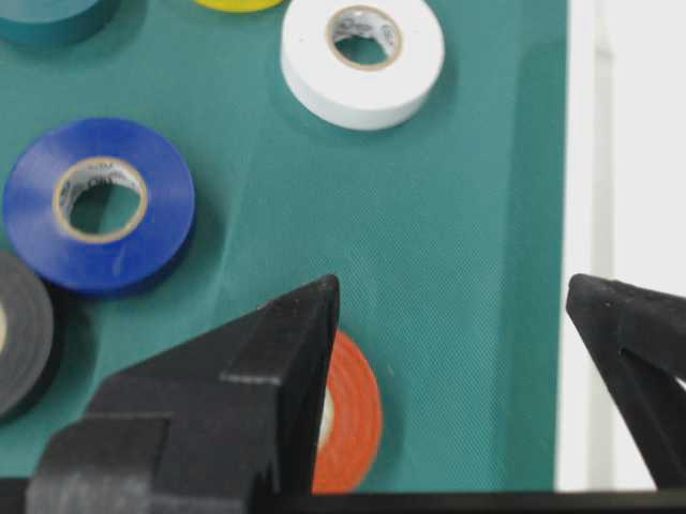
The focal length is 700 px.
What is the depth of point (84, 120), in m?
0.292
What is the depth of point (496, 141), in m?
0.337
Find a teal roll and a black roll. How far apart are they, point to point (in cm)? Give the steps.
Teal roll: at (48, 17), depth ≈ 30.7 cm
Black roll: at (19, 332), depth ≈ 26.1 cm
Offset across the image ≈ 13.5 cm
Depth offset = 30.7 - 26.1 = 4.6 cm
Straight-line distance = sqrt(offset across the image^2 + depth offset^2) = sqrt(13.5^2 + 4.6^2) = 14.3 cm
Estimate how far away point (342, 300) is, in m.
0.301
